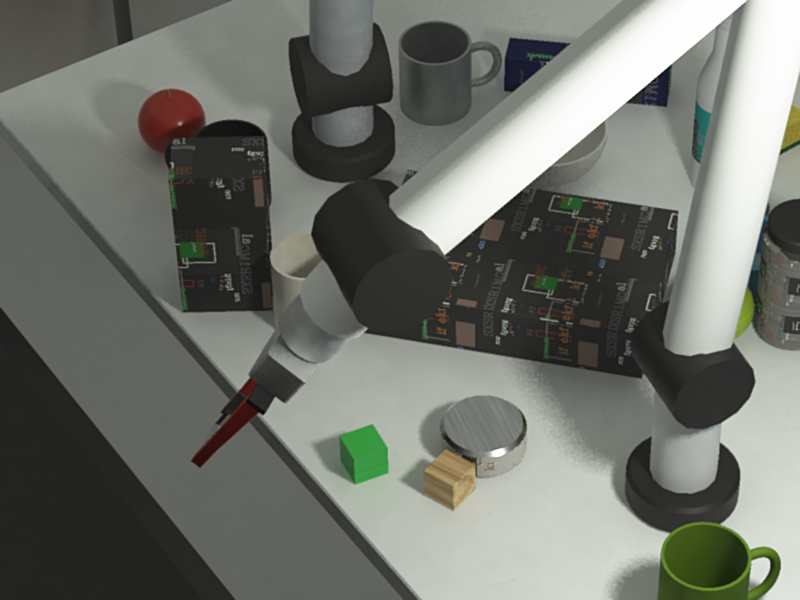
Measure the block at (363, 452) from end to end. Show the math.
Real size: about 5.1 cm
Edge pixels: (356, 429), (372, 478)
Apparent size = sqrt((372 - 356)^2 + (478 - 429)^2) = 52 px
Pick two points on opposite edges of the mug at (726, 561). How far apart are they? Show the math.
Real size: about 10.9 cm
Edge pixels: (660, 561), (780, 561)
Apparent size = 780 - 660 = 120 px
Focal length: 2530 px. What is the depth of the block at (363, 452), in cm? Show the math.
Distance = focal length * real size / apparent size = 2530 * 5.1 / 52 = 248.1 cm
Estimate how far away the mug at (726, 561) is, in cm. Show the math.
Distance = focal length * real size / apparent size = 2530 * 10.9 / 120 = 229.8 cm
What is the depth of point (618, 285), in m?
2.57
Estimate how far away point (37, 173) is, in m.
2.84
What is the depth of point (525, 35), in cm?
297.8
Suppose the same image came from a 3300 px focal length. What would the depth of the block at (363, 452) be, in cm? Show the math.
Distance = focal length * real size / apparent size = 3300 * 5.1 / 52 = 323.7 cm
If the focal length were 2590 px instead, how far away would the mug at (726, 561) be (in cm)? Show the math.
Distance = focal length * real size / apparent size = 2590 * 10.9 / 120 = 235.3 cm
